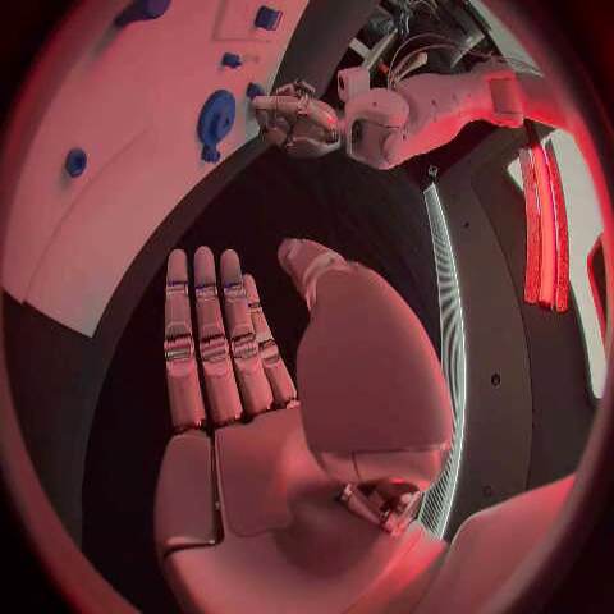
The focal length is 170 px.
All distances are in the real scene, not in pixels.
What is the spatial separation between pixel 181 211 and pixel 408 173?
2.832 meters

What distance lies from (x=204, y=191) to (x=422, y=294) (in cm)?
145.4

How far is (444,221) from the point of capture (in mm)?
1503

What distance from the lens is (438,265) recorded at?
141.0 centimetres

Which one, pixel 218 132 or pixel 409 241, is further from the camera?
pixel 409 241

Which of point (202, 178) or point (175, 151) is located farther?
point (202, 178)

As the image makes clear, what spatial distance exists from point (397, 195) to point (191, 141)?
1.876 m

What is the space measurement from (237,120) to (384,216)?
129.6cm

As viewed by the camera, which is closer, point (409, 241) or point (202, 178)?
point (202, 178)

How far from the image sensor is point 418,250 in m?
1.341

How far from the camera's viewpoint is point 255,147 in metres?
0.321

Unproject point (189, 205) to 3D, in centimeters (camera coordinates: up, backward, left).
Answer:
(13.0, -22.4, 17.9)

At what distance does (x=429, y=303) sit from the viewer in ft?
3.877

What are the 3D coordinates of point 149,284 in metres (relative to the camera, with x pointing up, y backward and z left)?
(0.028, -0.209, 0.242)

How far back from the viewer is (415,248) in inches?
51.32

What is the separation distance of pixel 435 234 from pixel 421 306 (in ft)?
3.372

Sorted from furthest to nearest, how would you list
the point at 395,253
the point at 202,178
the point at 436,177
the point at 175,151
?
the point at 436,177 > the point at 395,253 > the point at 202,178 > the point at 175,151

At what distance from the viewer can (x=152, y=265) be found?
0.199 meters

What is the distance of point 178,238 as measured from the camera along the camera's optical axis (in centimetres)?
23.9

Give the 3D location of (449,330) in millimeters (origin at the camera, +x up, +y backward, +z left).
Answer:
(-156, -1094, -1198)

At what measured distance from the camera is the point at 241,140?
240 millimetres

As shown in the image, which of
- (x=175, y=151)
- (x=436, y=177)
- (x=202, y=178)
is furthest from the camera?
(x=436, y=177)

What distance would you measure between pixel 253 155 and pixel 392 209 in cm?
138.0
